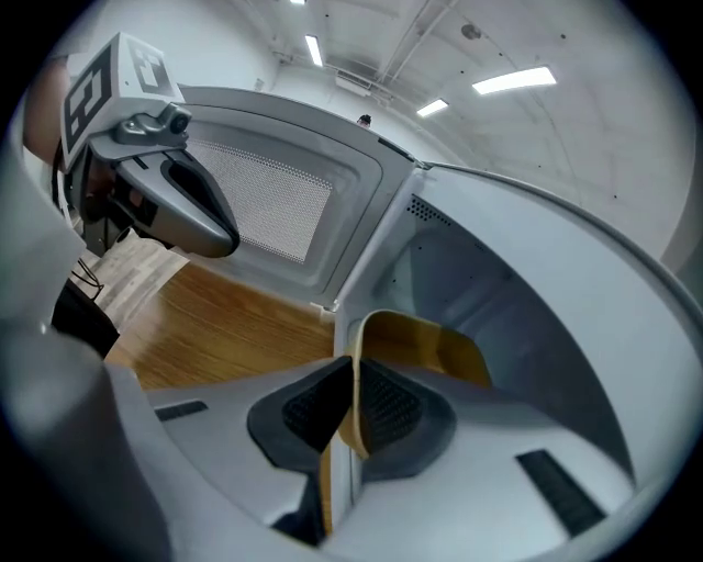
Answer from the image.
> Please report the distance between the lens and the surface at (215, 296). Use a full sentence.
The surface at (215, 296) is at a depth of 19.9 centimetres.
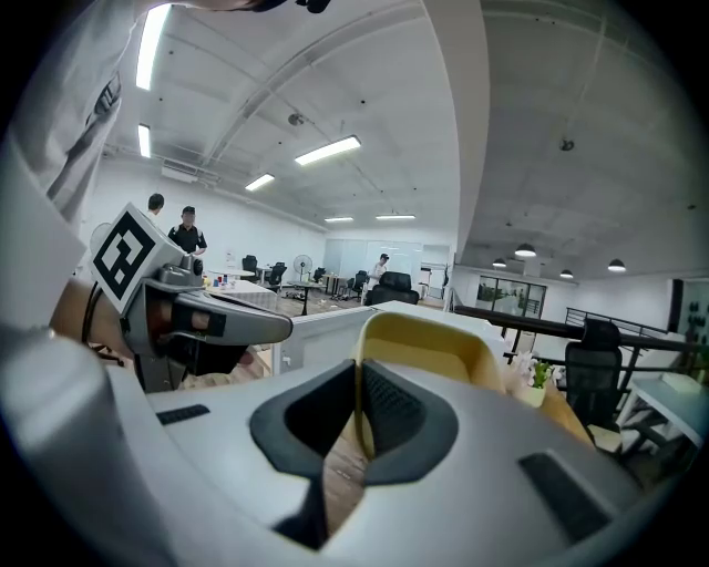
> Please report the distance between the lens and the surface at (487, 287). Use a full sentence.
The surface at (487, 287) is at a depth of 563.6 centimetres.
